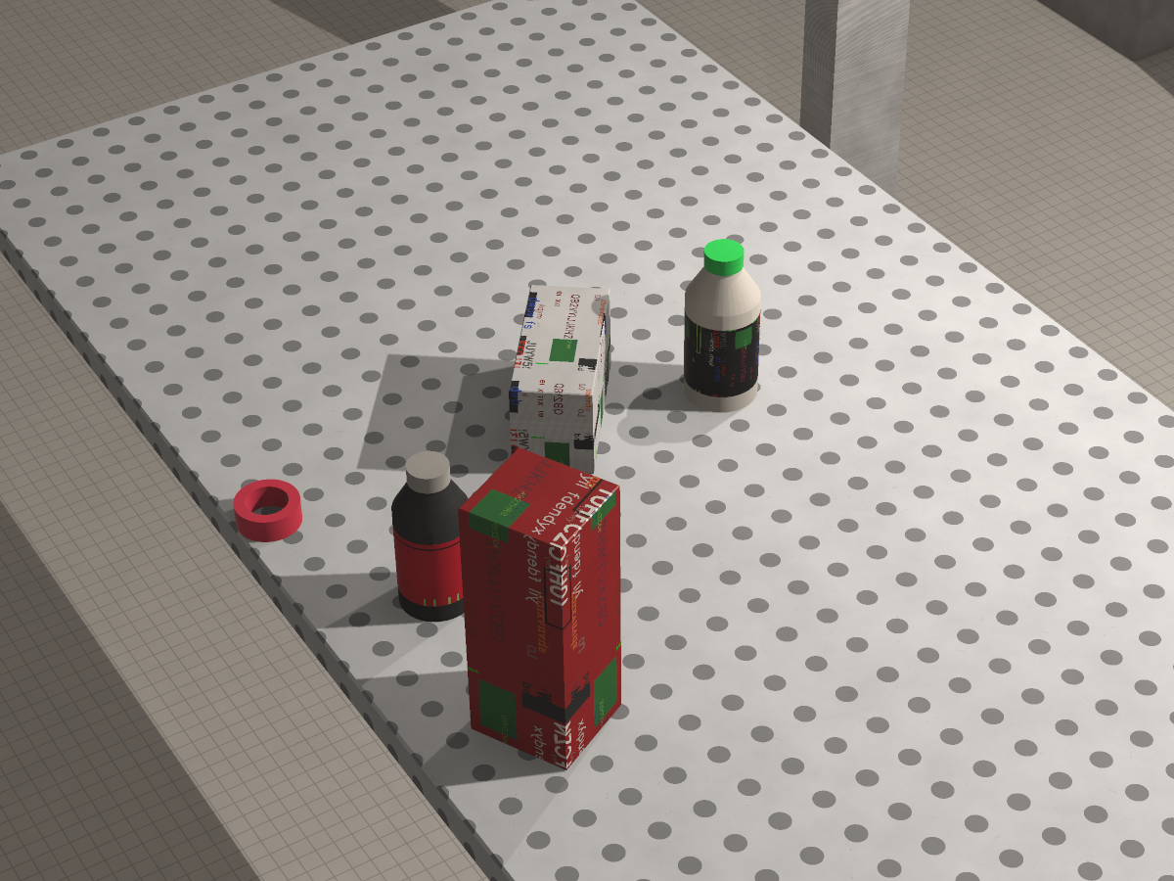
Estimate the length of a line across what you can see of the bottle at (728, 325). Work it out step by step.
Physical size ≈ 5.7 cm
Edge pixels: (684, 324), (759, 327)
Size in the image = √((759 − 684)² + (327 − 324)²) = 75 px
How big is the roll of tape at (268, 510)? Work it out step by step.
Physical size ≈ 4.7 cm
Edge pixels: (235, 514), (300, 507)
Size in the image = √((300 − 235)² + (514 − 507)²) = 65 px
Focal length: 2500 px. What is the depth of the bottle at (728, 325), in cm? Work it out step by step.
Distance = focal length × physical size ÷ size in the image = 2500 × 5.7 ÷ 75 = 190.0 cm
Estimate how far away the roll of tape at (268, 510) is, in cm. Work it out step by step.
Distance = focal length × physical size ÷ size in the image = 2500 × 4.7 ÷ 65 = 180.8 cm
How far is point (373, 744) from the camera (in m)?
2.71
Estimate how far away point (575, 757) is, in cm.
165.4
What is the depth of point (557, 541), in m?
1.53
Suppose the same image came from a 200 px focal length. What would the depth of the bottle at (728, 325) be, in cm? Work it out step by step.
Distance = focal length × physical size ÷ size in the image = 200 × 5.7 ÷ 75 = 15.2 cm
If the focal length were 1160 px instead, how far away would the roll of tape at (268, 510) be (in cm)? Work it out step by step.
Distance = focal length × physical size ÷ size in the image = 1160 × 4.7 ÷ 65 = 83.9 cm
